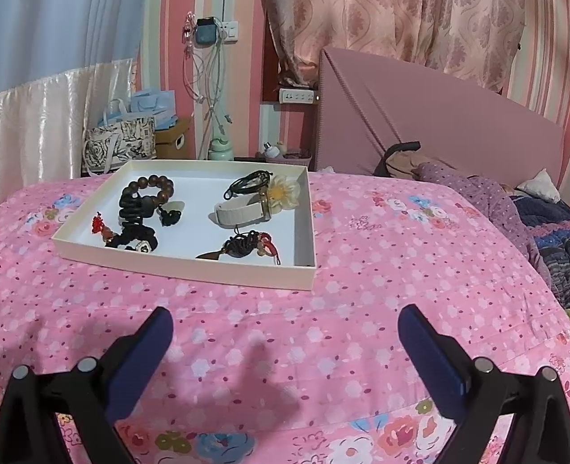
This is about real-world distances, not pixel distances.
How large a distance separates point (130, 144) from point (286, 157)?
0.66m

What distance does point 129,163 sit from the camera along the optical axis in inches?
17.23

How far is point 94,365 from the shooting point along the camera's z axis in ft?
0.20

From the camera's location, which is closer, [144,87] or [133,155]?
[133,155]

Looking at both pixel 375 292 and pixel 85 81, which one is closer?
pixel 375 292

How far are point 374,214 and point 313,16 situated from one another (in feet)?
3.13

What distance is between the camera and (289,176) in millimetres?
458

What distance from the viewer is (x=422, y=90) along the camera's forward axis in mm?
1006

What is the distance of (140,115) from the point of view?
2.941 ft

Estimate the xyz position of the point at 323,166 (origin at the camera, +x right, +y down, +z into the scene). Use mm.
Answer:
(158, -270, 1113)

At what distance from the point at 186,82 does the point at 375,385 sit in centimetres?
120.3

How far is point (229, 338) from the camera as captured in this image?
0.23 metres

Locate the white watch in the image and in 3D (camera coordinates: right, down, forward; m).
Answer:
(239, 211), at (-0.057, -0.025, 0.337)

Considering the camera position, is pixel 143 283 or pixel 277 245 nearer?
pixel 143 283

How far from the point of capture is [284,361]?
212 mm

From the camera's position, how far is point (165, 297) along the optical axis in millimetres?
256

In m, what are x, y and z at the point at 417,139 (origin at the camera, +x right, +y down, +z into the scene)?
(0.603, -0.416, 1.094)

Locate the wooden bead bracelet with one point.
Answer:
(148, 189)

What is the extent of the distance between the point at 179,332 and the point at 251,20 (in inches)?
44.49
